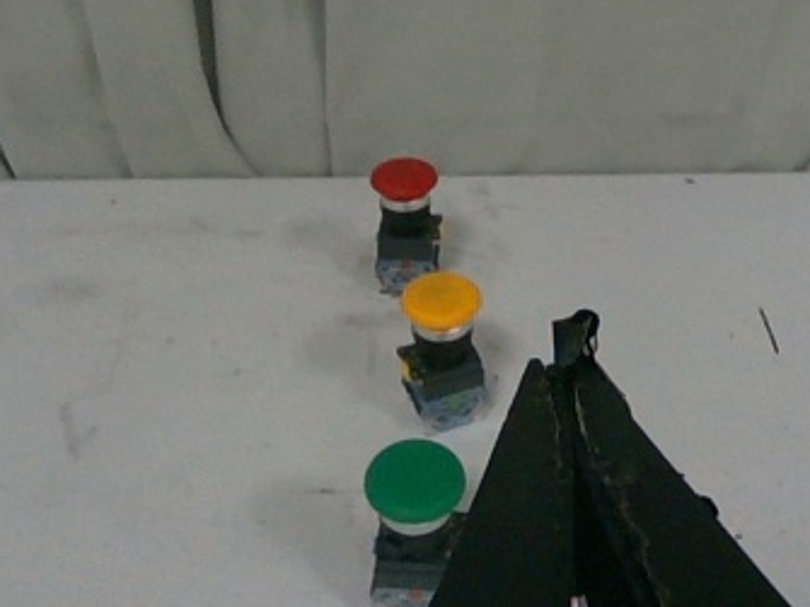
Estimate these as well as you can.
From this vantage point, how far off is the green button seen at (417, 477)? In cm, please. 36.1 cm
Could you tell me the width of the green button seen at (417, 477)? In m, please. 0.037 m
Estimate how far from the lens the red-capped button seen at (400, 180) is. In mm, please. 540 mm
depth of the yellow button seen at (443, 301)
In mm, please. 448 mm
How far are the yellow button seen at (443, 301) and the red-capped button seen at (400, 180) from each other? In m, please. 0.110 m
